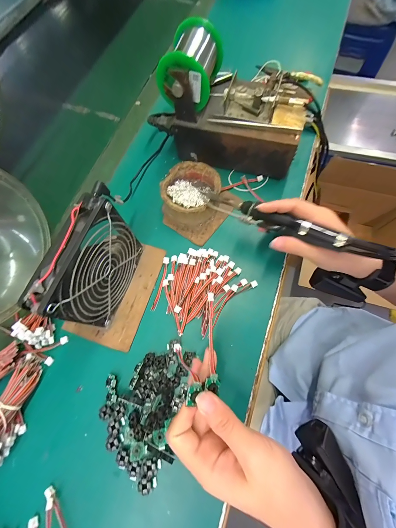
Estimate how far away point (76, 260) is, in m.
0.235
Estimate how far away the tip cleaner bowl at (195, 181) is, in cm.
32.8
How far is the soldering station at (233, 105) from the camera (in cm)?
32.6
